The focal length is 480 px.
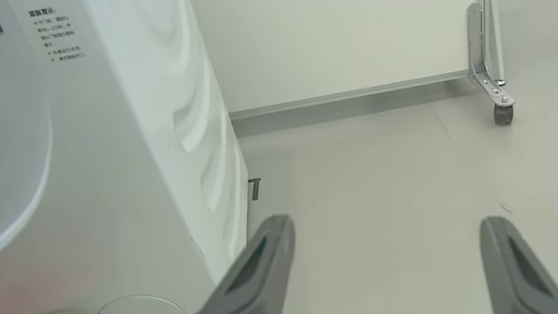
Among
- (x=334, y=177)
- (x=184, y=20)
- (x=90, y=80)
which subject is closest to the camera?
(x=90, y=80)

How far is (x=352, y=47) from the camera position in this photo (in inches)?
45.22

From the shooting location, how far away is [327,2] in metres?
1.106

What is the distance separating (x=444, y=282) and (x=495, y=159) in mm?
357

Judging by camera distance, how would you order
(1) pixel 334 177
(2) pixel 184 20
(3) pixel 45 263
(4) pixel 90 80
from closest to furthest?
1. (4) pixel 90 80
2. (3) pixel 45 263
3. (2) pixel 184 20
4. (1) pixel 334 177

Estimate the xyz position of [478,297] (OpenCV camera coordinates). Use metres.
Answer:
(0.279, 0.198, 0.628)

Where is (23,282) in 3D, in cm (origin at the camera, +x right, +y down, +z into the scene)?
(-29.2, 14.7, 59.5)

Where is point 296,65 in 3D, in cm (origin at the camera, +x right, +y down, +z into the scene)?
(4.4, -21.0, 117.4)

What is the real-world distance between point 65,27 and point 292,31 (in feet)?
2.365

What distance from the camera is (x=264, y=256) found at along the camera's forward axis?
0.315 feet

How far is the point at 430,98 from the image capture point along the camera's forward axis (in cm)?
123.6

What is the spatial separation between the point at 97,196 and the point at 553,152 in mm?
805

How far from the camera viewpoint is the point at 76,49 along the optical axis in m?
0.480

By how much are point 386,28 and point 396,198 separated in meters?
0.438

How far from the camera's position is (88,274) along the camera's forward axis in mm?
599

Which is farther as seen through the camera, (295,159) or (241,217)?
(295,159)

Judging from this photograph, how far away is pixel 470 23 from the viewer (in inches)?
43.61

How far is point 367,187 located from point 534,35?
2.995ft

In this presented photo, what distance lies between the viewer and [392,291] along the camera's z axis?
0.691 meters

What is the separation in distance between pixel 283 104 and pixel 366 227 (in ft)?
1.584

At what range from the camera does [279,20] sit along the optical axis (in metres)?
1.128

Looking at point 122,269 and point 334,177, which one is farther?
point 334,177

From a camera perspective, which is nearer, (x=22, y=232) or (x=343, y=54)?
(x=22, y=232)
